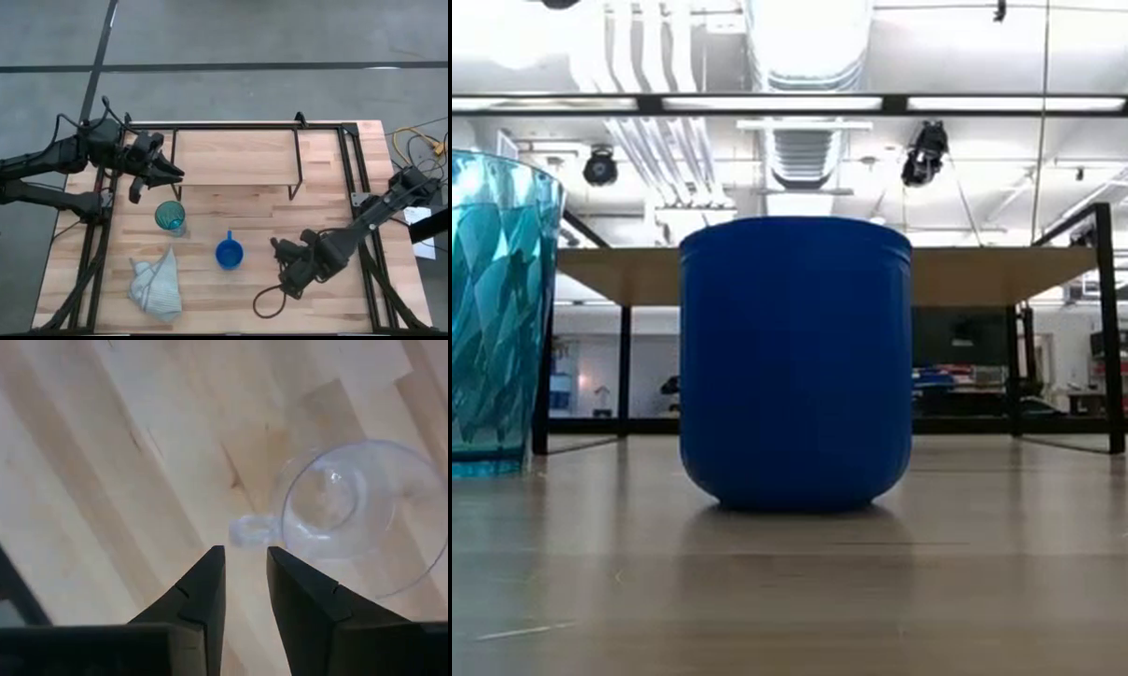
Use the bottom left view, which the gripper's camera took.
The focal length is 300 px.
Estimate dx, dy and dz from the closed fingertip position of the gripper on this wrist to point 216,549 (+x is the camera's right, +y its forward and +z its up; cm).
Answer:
(-1.3, -0.9, 0.5)

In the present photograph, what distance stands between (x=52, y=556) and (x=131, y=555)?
6.2 cm

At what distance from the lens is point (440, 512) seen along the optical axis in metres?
0.208

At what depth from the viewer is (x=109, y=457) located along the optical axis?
0.216 meters

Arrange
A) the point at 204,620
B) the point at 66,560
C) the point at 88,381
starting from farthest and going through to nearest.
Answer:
the point at 66,560 > the point at 88,381 > the point at 204,620

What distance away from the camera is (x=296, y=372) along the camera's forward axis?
0.199m

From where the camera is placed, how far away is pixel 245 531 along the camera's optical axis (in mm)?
219

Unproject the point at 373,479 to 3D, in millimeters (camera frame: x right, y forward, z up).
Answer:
(102, 207, 19)

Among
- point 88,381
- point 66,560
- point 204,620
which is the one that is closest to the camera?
point 204,620

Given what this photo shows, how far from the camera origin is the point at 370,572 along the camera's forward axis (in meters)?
0.219

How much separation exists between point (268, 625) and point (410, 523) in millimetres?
126

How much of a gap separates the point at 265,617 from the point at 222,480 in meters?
0.108

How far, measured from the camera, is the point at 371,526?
21.3 cm

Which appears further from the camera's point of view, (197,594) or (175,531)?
(175,531)

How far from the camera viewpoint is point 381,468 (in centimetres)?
20.6

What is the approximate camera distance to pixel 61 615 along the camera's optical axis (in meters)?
0.241

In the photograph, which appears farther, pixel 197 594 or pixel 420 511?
pixel 420 511

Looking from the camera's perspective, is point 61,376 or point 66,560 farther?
point 66,560

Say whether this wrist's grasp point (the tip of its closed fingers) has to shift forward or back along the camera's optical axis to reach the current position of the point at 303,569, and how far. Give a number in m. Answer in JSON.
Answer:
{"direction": "back", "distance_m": 0.022}

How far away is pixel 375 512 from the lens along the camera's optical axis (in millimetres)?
211

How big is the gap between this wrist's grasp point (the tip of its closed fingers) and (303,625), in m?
0.037

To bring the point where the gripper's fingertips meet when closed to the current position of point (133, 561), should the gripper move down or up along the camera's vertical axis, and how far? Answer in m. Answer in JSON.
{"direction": "down", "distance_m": 0.022}

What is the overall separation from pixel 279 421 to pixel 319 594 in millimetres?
155

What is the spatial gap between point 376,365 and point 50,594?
0.288m

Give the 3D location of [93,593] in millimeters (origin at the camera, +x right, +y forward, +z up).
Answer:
(-101, 236, -66)

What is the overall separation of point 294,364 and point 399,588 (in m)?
0.174

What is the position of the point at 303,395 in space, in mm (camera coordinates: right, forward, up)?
(52, 201, 74)
